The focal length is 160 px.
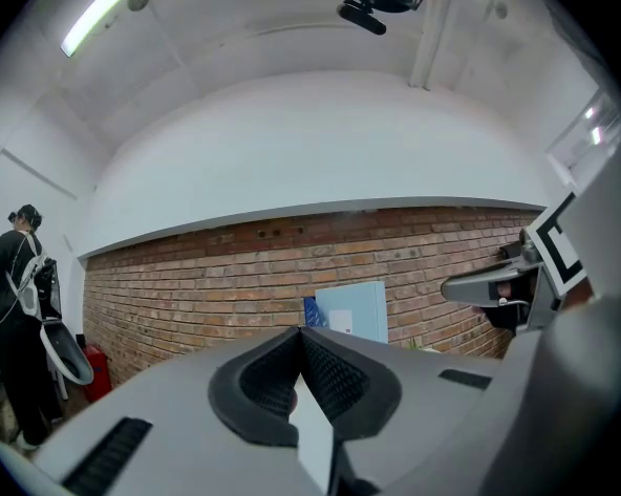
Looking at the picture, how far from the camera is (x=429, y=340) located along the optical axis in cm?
58.5

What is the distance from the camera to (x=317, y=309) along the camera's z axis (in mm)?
475

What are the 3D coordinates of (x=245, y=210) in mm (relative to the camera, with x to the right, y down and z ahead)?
(-281, -167, 651)

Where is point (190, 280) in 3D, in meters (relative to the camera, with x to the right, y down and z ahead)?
(-0.645, 0.176, 0.713)

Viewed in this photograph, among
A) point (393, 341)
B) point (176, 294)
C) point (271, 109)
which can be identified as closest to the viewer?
point (393, 341)

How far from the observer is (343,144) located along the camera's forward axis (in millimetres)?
737

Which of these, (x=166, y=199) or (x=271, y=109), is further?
(x=271, y=109)

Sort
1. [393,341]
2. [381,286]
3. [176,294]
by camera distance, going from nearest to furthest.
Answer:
[381,286], [393,341], [176,294]

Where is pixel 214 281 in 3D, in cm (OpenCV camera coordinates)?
(-48.1, 16.9, 70.7)

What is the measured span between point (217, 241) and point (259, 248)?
25.1cm

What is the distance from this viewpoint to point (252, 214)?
26.43 inches

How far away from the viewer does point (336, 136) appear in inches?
29.77

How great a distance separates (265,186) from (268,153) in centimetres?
22.2

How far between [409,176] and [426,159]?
0.21m

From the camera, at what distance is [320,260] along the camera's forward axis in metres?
0.72

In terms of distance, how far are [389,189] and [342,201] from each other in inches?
8.97

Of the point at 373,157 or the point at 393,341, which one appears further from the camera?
the point at 373,157

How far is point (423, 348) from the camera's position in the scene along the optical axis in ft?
1.90

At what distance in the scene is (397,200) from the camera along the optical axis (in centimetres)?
66.3

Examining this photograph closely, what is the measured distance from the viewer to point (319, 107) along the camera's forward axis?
855 millimetres

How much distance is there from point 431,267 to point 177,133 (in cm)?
205.4

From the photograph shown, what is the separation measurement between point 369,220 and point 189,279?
99.7 centimetres
